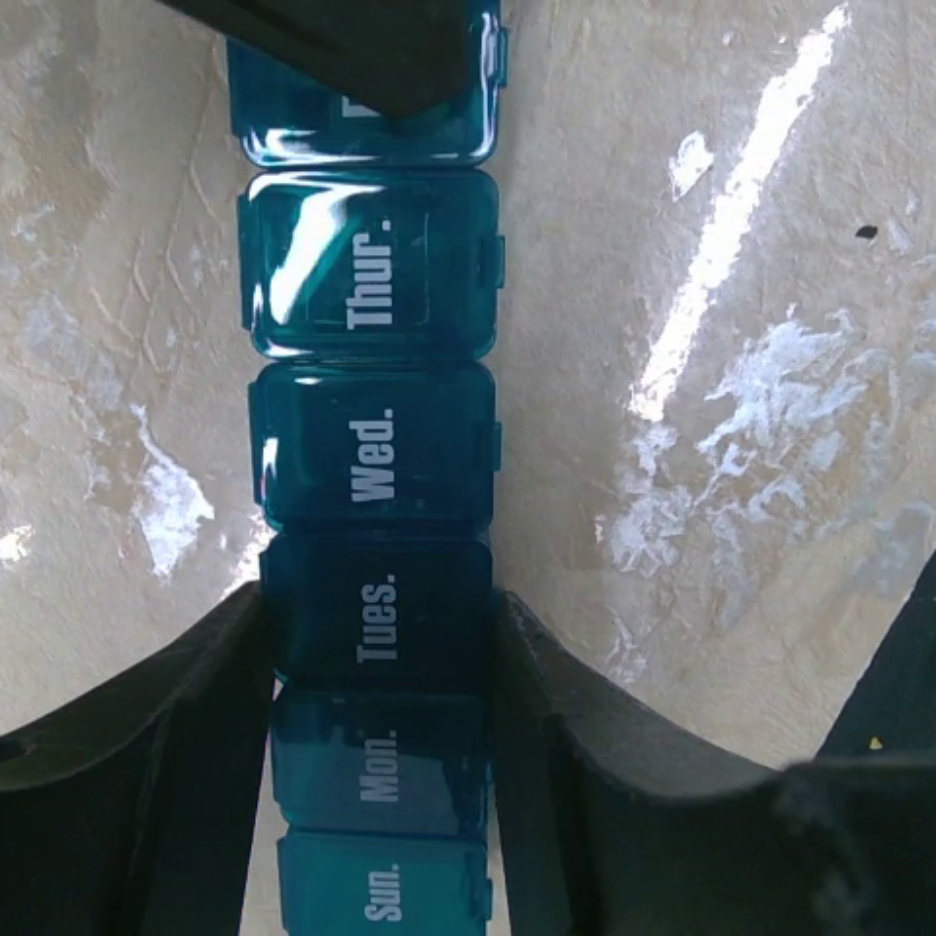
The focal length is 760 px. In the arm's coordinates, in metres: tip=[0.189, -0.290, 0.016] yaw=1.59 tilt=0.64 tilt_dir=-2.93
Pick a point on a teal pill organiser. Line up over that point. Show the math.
Teal pill organiser: pixel (373, 447)
Spot straight below the gripper: (381, 599)
Offset right in the picture ~ 0.003 m
Offset up in the picture ~ 0.034 m
Picture right, in the arm's axes = (cos(yaw), sin(yaw)) = (cos(1.59), sin(1.59)) = (-0.019, 1.000)
Picture up, in the arm's axes = (-sin(yaw), cos(yaw)) = (-1.000, -0.019)
Move = offset right * picture right + offset up * picture up = 0.003 * (-0.019, 1.000) + 0.034 * (-1.000, -0.019) = (-0.034, 0.002) m
Goal = tip + move = (0.189, -0.290) + (-0.034, 0.002) = (0.155, -0.288) m
Distance to move = sqrt((-0.034)**2 + 0.002**2) = 0.034 m
Lined up already (within 0.02 m)? 0.034 >= 0.02, so no
